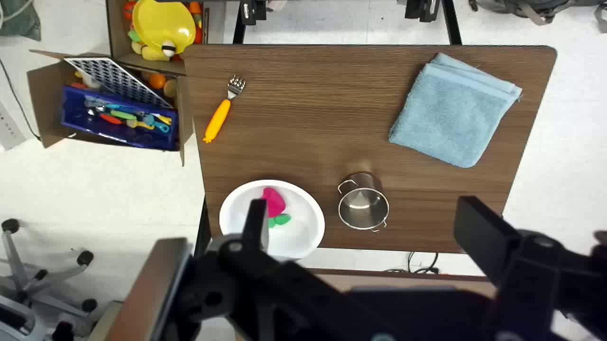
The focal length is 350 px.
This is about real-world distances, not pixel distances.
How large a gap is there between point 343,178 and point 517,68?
0.356 metres

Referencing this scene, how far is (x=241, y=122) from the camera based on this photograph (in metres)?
0.662

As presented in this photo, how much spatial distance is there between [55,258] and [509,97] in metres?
2.219

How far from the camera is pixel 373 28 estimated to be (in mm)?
1203

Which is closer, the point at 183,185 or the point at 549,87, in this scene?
the point at 549,87

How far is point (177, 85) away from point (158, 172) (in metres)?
0.536

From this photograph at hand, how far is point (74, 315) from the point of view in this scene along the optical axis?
198.2cm

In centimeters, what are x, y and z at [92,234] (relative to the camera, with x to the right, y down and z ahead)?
(-108.3, 32.0, 178.7)

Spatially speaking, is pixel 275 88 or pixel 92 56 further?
pixel 92 56

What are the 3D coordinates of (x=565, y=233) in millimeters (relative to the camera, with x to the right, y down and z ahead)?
(1206, 284, 1609)

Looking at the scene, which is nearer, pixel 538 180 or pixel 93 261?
pixel 538 180

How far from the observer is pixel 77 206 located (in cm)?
169.9

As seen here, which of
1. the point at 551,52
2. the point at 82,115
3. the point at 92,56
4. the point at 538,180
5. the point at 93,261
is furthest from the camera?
the point at 93,261

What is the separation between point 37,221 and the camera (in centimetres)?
176.2

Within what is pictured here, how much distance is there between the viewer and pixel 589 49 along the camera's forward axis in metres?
1.223

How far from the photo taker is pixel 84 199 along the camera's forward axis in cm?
167.6

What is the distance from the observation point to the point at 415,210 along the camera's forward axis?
2.405ft

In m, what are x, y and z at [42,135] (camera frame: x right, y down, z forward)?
(-0.852, -0.118, 1.136)

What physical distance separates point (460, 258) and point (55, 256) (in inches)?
83.88

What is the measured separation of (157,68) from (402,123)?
0.831 metres

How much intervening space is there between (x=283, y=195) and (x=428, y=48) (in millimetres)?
385

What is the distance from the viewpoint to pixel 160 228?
1.739m

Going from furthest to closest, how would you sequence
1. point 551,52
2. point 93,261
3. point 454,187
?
1. point 93,261
2. point 454,187
3. point 551,52
